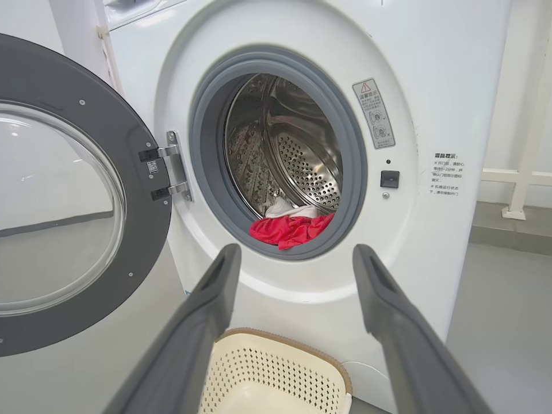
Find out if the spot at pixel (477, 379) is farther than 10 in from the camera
Yes
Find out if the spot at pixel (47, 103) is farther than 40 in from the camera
No
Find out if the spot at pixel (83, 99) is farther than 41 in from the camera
No
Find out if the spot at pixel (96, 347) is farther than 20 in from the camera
Yes
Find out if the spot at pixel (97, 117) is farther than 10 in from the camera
Yes
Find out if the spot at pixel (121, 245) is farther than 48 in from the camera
No
